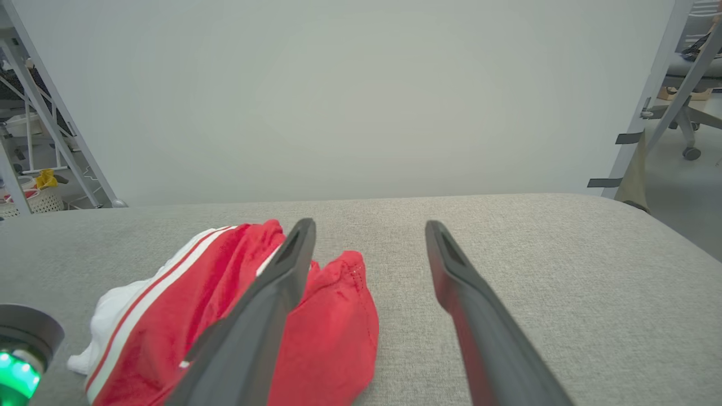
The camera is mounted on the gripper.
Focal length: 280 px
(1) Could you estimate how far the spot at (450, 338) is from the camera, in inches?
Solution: 7.7 in.
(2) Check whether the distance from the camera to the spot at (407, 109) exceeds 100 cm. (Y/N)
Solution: N.
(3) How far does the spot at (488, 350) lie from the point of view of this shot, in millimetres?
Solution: 62 mm.
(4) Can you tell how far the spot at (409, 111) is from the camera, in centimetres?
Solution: 52.0 cm.
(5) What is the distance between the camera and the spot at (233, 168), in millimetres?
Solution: 629 mm.
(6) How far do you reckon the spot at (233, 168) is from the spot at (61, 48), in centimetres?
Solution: 41.6 cm.
